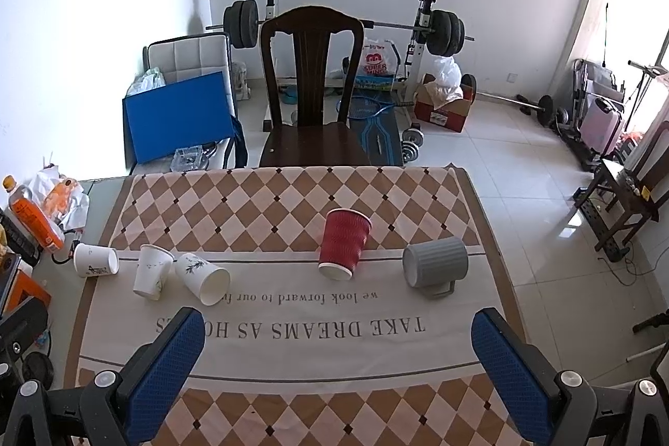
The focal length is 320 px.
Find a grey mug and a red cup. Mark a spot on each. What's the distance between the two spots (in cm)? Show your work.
Grey mug: pixel (435, 265), depth ≈ 53.0 cm
Red cup: pixel (343, 244), depth ≈ 55.2 cm
Offset in the image plane ≈ 16.3 cm
Depth offset = 55.2 - 53.0 = 2.2 cm
Distance = √(offset in the image plane² + depth offset²) = √(16.3² + 2.2²) = 16.4 cm
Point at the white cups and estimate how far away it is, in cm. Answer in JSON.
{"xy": [97, 261], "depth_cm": 50.0}
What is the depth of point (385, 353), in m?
0.499
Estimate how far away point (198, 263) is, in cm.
51.4
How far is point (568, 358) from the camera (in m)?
1.127
